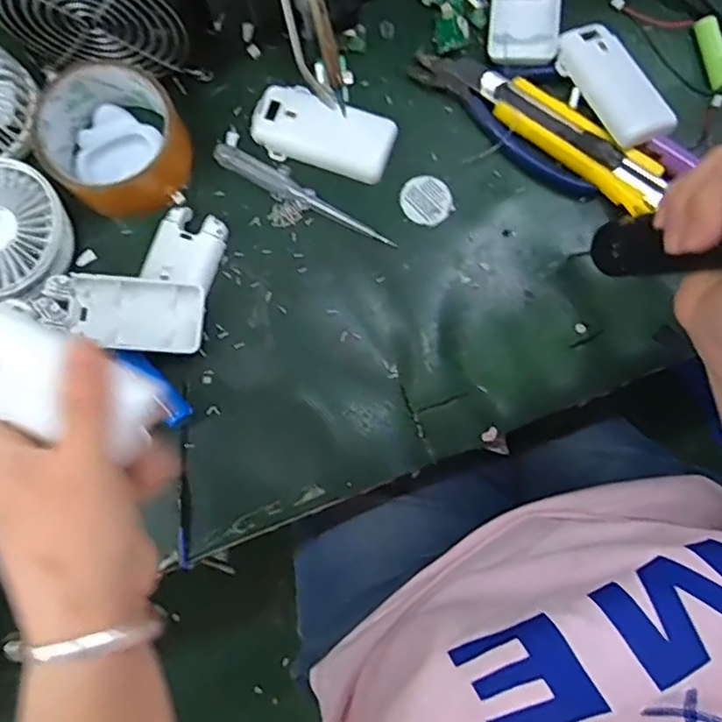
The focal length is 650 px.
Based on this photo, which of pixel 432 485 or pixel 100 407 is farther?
pixel 432 485

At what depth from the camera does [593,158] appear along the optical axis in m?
0.42

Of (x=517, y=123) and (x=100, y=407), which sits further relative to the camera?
(x=517, y=123)

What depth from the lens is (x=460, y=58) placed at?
0.44 meters

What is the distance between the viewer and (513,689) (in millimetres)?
298

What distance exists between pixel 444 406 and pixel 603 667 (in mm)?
172

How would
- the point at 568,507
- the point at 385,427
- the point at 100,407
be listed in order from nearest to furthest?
the point at 100,407 → the point at 385,427 → the point at 568,507

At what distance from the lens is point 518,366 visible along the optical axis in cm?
42.4

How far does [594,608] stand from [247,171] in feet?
1.10

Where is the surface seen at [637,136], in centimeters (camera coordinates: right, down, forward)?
(17.8, -14.5, 41.7)

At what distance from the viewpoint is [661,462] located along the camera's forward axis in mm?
520

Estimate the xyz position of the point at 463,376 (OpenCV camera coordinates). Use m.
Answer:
(0.066, 0.010, 0.420)

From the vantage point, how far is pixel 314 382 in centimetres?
42.5

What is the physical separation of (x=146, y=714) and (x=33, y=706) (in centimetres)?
4.9

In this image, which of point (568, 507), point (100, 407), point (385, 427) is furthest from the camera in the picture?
point (568, 507)

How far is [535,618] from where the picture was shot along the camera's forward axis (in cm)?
33.4

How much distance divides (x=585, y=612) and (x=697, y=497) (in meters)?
0.22

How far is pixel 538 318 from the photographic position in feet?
1.41

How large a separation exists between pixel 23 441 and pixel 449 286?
10.52 inches

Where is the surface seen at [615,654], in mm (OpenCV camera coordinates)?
(120, 138, 304)

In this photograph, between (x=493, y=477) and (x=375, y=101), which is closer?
(x=375, y=101)

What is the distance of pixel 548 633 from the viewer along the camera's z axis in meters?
0.32

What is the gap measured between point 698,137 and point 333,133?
0.25 metres
